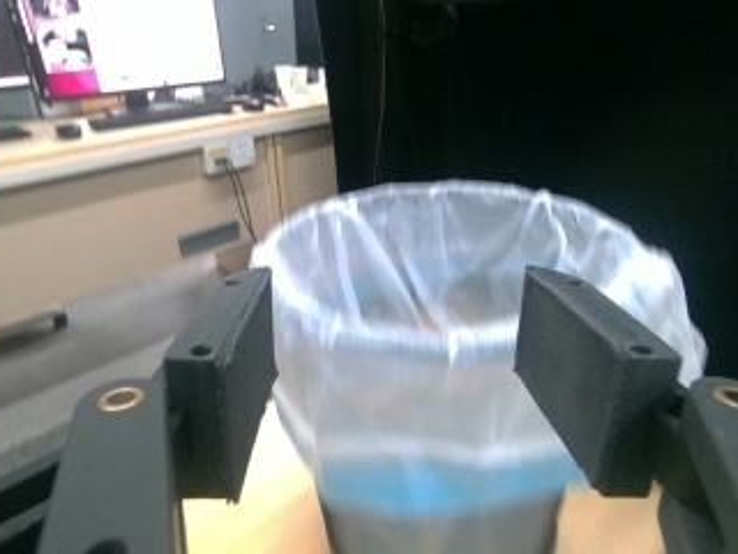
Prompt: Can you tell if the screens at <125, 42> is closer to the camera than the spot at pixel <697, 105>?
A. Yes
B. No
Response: B.

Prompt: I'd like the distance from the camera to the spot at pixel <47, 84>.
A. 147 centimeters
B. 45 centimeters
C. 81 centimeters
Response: A.

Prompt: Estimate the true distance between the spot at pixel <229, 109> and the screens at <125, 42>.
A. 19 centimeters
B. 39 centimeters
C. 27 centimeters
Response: B.

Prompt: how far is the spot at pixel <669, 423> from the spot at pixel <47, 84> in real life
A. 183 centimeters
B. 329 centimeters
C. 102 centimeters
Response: A.

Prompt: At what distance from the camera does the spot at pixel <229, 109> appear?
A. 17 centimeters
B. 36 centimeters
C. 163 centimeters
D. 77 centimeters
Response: C.

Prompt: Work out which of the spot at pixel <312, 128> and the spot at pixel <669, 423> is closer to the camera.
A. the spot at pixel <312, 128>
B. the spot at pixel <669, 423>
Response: B.

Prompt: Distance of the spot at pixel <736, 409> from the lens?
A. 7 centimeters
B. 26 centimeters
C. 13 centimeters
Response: A.

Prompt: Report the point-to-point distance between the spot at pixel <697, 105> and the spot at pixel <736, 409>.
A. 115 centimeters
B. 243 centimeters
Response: A.

